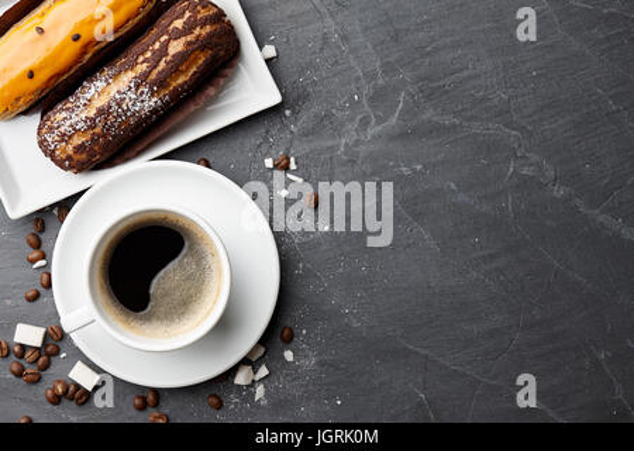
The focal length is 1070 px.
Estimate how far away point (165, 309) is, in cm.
69.0
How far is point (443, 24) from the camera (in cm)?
73.6
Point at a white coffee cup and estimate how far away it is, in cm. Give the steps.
Position in the image: (107, 319)
Edges: (61, 319), (228, 261)
Span in pixels = √((228 − 61)² + (319 − 261)²) = 177 px
Physical span ≈ 10.9 cm
Distance = focal length × physical span / span in pixels = 1070 × 10.9 / 177 = 65.9 cm
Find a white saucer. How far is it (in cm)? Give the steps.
Position in the image: (238, 248)
Edges: (137, 167), (213, 375)
Span in pixels = √((213 − 137)² + (375 − 167)²) = 221 px
Physical span ≈ 14.4 cm
Distance = focal length × physical span / span in pixels = 1070 × 14.4 / 221 = 69.7 cm
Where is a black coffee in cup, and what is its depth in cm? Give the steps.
Position in the image: (158, 275)
Edges: (99, 303), (214, 245)
Span in pixels = √((214 − 99)² + (303 − 245)²) = 129 px
Physical span ≈ 8.3 cm
Distance = focal length × physical span / span in pixels = 1070 × 8.3 / 129 = 68.8 cm
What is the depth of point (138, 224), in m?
0.677
